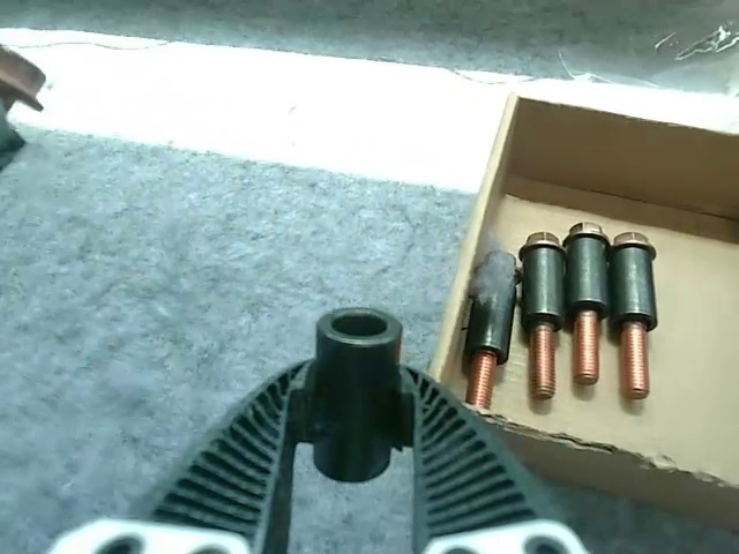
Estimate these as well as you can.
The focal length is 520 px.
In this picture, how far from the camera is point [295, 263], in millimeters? 251mm
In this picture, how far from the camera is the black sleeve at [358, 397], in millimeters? 110mm
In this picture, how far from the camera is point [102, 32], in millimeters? 365mm
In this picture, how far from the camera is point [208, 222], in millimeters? 266mm
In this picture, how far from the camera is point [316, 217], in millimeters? 267mm
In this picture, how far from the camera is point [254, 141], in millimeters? 301mm
